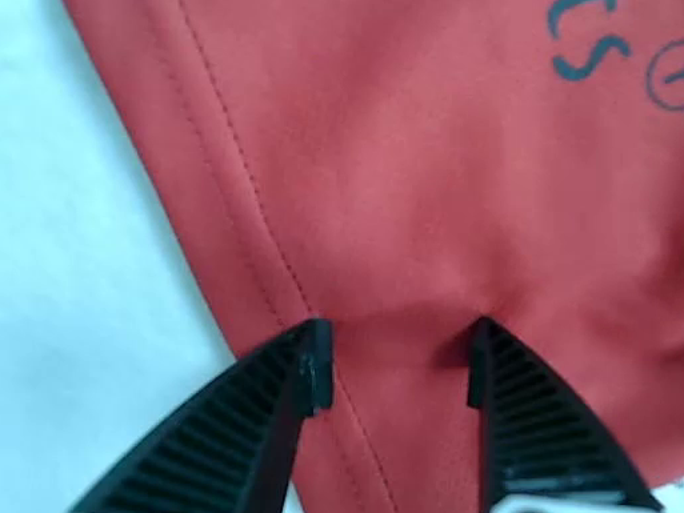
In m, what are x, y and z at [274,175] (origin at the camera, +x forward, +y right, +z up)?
(0.112, -0.013, 0.015)

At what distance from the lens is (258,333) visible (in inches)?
4.86

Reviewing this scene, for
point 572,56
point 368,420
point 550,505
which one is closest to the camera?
point 550,505

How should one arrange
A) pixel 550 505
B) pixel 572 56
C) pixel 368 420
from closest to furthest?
pixel 550 505
pixel 572 56
pixel 368 420

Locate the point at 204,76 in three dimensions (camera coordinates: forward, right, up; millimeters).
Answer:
(109, -24, 32)

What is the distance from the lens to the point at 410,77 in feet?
0.357

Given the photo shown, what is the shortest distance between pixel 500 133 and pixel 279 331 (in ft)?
0.189

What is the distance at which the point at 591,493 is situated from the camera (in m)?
0.080

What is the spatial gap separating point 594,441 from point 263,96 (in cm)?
7.9

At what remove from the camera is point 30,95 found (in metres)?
0.121

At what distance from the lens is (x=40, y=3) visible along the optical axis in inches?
4.57

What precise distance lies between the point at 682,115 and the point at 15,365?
0.483 ft

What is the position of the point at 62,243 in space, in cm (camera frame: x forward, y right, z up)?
(12.9, -5.9, 0.3)

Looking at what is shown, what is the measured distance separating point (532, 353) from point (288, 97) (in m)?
0.063

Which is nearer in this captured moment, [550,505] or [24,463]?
[550,505]

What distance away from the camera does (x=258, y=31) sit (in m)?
0.107

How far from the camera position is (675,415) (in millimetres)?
122

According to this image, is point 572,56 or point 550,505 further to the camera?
point 572,56

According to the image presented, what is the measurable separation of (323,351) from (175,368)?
37 mm

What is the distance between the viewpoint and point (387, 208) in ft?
0.372

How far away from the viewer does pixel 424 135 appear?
11.1cm

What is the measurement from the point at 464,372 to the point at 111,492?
2.82 inches

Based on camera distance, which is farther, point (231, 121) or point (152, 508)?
point (231, 121)
